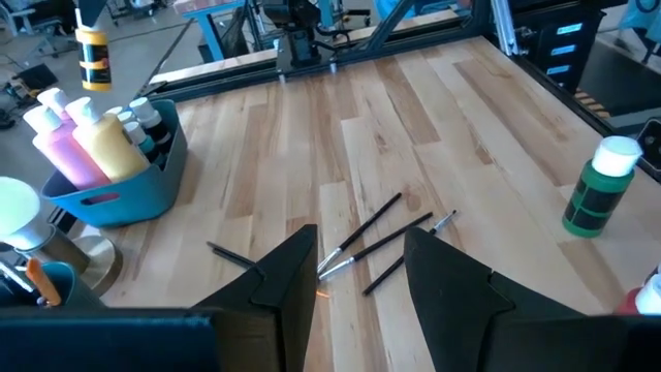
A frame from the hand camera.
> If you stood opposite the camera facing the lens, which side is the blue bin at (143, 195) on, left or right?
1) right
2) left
1)
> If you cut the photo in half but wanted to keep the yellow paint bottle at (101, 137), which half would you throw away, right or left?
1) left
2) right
2)
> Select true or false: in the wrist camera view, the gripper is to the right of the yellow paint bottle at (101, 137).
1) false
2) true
2)
